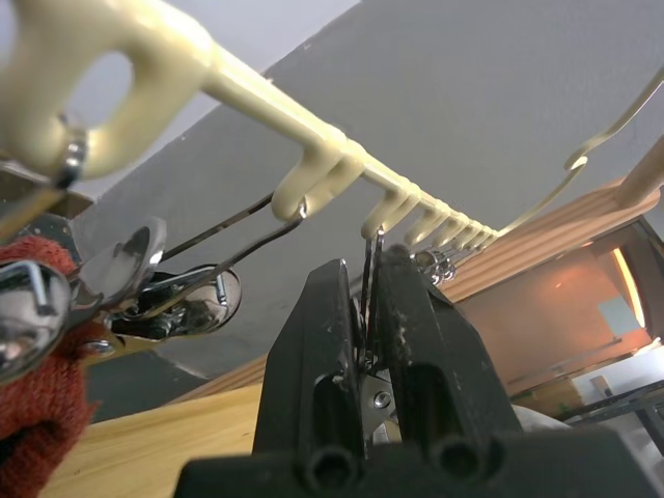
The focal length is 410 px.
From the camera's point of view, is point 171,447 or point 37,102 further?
point 171,447

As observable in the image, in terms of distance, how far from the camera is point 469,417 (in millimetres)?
58

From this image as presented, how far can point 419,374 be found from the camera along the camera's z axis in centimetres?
6.3

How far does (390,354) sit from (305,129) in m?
0.044

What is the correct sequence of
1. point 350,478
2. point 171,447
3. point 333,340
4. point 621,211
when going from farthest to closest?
point 621,211 > point 171,447 > point 333,340 > point 350,478

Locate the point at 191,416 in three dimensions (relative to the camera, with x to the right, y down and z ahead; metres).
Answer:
(-0.121, 0.142, 0.341)

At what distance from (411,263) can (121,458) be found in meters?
0.287

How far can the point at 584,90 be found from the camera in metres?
0.612

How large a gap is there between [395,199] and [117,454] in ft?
0.926

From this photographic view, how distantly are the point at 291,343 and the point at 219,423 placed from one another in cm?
33.7

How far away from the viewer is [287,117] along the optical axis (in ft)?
0.248

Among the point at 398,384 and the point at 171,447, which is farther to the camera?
the point at 171,447

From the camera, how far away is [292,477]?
50 mm

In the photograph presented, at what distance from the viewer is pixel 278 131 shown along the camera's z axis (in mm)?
77

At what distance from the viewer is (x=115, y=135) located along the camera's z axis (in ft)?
0.213

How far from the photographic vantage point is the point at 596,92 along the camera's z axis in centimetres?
59.9

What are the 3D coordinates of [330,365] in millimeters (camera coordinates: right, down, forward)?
(-1, 19, 66)

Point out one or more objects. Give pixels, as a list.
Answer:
- hanger clip [370, 272]
